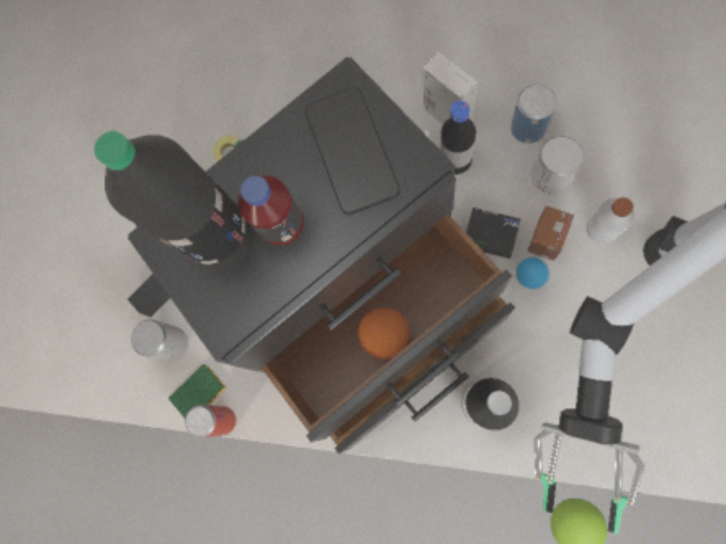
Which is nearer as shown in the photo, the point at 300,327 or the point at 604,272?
the point at 300,327

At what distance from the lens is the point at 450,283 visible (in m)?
1.119

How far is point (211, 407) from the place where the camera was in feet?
3.814

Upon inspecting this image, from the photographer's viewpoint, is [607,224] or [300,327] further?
[607,224]

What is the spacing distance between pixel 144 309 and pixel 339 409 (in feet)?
1.656

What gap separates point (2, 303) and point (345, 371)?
762 mm

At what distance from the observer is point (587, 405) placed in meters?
0.962

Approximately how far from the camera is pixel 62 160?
4.625 ft

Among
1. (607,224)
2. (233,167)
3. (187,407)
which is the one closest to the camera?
(233,167)

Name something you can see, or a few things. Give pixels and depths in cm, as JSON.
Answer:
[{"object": "can", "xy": [556, 164], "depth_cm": 118.9}, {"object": "bottle", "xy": [458, 138], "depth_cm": 116.0}, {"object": "sponge", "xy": [197, 391], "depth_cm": 125.9}, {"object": "box", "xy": [492, 232], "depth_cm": 125.9}]

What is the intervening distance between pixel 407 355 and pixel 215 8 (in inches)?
36.36

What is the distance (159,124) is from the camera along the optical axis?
140.3 cm

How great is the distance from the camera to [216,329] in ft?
2.755

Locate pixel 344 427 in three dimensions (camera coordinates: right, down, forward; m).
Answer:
(-0.035, 0.275, 1.238)

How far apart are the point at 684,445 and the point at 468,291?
17.37 inches

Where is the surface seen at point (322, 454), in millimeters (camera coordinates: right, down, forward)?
(-128, 568, 2166)

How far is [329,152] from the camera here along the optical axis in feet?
2.826

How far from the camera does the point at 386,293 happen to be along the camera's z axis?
112.6 cm
